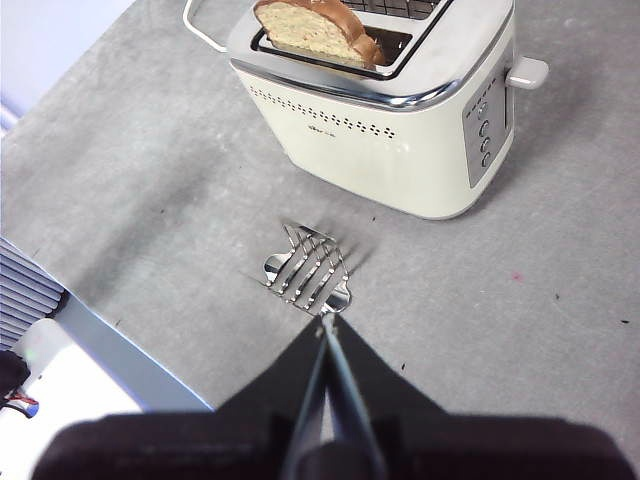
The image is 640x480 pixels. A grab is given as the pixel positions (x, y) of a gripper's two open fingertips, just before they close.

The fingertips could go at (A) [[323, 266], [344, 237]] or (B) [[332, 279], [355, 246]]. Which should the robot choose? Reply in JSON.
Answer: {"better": "A", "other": "misses"}

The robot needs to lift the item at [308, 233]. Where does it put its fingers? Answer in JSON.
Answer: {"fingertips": [[301, 256], [320, 228]]}

